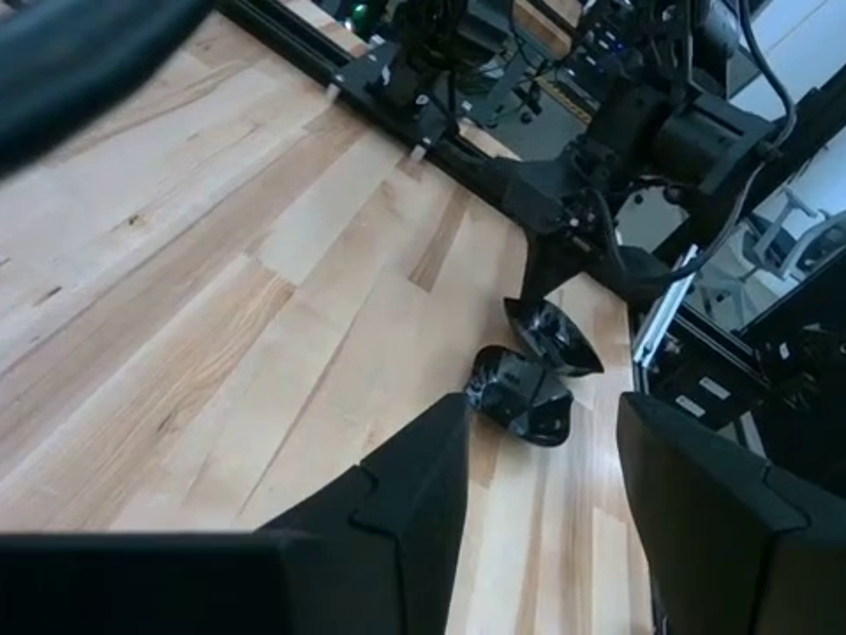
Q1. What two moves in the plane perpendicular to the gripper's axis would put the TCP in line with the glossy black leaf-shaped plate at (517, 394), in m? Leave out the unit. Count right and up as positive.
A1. (0.005, -0.135)

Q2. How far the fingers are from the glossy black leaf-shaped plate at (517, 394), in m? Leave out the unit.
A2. 0.309

